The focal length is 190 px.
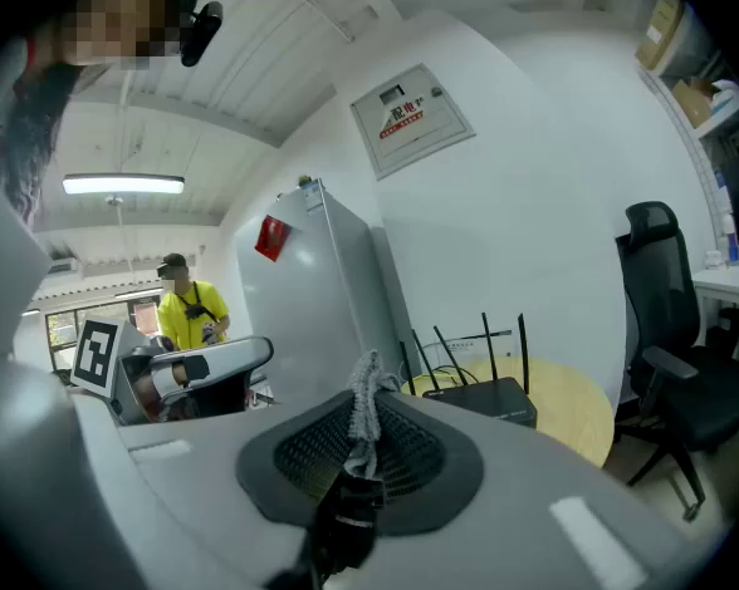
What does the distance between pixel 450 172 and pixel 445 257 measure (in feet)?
1.075

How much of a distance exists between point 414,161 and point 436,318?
0.647 meters

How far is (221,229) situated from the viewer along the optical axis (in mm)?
2441

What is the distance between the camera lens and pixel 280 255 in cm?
64.5

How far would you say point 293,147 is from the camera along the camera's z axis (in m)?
1.336

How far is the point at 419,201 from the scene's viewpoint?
2.281 ft

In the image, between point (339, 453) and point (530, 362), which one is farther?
point (530, 362)

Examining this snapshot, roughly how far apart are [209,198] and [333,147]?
7.023ft

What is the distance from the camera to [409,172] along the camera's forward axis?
69.8 centimetres

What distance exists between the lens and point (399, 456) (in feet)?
0.242

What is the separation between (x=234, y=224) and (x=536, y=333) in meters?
3.031

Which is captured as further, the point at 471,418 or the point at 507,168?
the point at 507,168

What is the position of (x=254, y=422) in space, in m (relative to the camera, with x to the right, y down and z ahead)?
(-0.046, 0.050, 0.060)

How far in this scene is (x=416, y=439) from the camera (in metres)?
0.065

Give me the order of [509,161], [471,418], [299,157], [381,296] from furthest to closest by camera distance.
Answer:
[299,157] → [381,296] → [509,161] → [471,418]

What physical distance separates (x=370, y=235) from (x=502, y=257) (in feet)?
2.189

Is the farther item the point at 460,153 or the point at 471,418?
the point at 460,153

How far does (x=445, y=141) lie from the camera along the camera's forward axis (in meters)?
0.592

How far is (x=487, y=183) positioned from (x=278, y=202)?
0.761 m

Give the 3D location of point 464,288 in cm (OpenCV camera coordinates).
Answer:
(34.5, -2.6, 64.7)

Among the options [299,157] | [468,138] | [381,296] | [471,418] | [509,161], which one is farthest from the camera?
[299,157]

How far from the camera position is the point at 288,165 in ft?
4.555

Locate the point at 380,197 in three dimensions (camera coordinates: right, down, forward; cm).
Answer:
(4.7, -43.1, 78.5)
